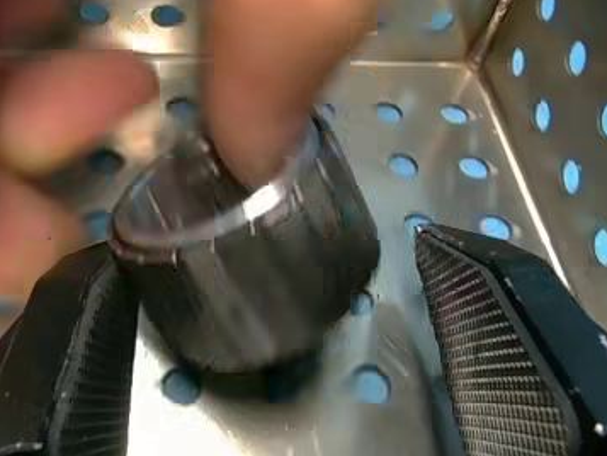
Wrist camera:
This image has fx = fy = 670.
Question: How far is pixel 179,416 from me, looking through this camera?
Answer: about 10.7 cm

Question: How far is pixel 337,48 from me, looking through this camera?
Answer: about 7.8 cm

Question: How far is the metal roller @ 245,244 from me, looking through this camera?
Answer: about 8.8 cm

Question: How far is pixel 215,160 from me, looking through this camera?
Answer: about 10.6 cm

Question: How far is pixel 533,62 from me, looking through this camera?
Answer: about 14.7 cm

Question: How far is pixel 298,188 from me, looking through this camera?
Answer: about 9.0 cm

